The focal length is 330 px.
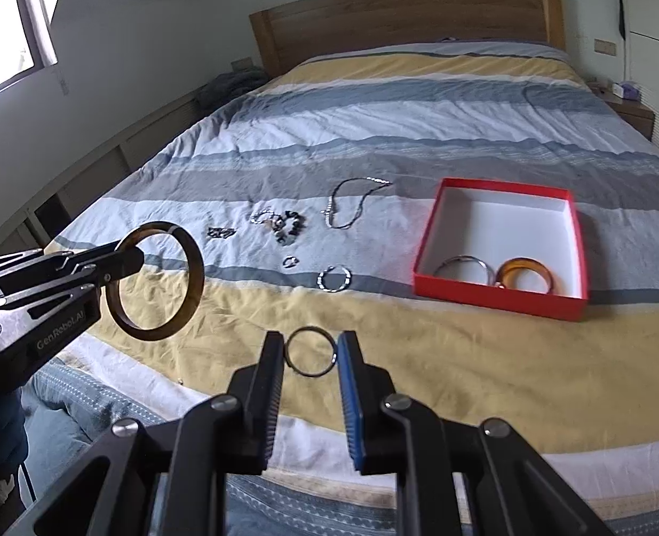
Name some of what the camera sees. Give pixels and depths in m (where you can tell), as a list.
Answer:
- thin dark ring bangle [311, 353]
- orange bangle [527, 272]
- silver chain necklace [351, 202]
- small silver ring [290, 261]
- red box [428, 237]: 0.405 m
- beaded bracelet [292, 226]

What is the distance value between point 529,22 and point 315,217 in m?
1.76

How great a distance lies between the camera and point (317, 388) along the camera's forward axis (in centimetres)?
30.3

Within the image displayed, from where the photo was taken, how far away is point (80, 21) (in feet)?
2.97

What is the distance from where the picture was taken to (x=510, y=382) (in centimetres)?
26.1

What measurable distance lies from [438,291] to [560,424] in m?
0.20

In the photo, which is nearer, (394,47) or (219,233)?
(219,233)

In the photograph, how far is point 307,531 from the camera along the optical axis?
19.6cm

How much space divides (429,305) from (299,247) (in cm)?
20.9

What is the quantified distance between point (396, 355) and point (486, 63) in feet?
4.66

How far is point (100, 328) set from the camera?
1.379 feet

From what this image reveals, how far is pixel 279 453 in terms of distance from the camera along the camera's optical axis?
255mm

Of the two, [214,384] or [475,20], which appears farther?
[475,20]

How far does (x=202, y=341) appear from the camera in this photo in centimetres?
36.9

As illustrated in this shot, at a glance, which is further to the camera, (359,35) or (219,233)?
(359,35)

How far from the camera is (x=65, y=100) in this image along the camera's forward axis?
1008mm

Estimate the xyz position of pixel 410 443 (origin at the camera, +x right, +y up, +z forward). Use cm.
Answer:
(1.8, -3.8, 6.3)

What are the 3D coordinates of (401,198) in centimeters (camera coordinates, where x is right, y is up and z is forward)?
(11.6, 11.0, 51.1)
